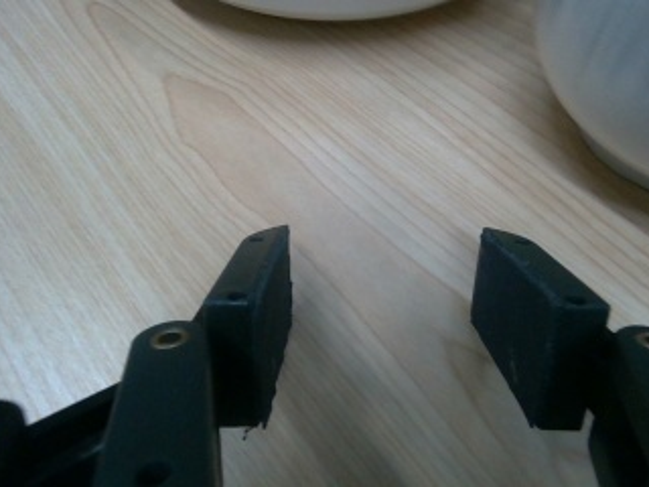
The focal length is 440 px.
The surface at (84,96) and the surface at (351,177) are 9.6 centimeters apart.
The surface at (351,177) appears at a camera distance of 13.1 centimeters.
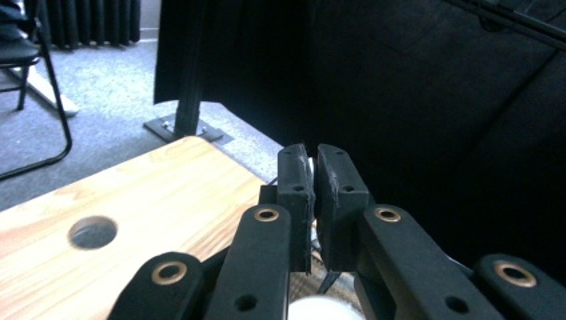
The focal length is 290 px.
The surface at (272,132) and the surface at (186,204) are 106.5 centimeters apart.
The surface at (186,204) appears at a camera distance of 42.1 centimeters.
